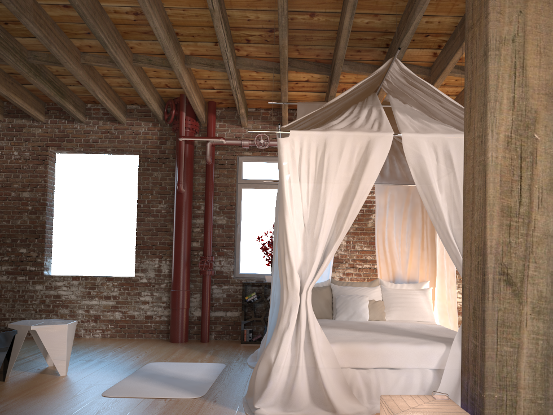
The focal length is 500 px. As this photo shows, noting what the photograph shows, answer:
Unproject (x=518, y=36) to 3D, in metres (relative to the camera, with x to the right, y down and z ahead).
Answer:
(0.99, -0.70, 2.07)

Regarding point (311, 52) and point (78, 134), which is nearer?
point (311, 52)

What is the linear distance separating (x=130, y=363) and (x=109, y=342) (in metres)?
1.61

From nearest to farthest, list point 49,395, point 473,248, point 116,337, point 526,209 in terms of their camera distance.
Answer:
1. point 526,209
2. point 473,248
3. point 49,395
4. point 116,337

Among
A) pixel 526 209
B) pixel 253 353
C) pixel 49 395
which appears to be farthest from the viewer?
pixel 253 353

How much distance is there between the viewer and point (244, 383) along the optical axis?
4448 mm

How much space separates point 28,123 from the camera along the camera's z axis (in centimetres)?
750

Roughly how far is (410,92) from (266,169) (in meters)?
3.52

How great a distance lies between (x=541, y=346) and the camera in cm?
192

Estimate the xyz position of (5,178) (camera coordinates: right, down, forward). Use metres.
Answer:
(-3.89, -0.41, 7.42)

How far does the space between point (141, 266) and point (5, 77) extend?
2923 mm

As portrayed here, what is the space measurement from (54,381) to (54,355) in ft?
0.92

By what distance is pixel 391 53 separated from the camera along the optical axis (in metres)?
5.33

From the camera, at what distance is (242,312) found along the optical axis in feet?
22.3

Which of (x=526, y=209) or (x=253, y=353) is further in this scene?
(x=253, y=353)

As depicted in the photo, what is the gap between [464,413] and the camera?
1.93 metres

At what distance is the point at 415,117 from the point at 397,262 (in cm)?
223

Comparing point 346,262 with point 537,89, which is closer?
point 537,89

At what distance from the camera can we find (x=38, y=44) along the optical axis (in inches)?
227

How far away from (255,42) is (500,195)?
4.09 meters

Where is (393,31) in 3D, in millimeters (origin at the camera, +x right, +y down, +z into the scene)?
(1181, -1785, 5180)

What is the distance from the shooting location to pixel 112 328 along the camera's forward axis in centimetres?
712

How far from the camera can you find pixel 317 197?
3742mm
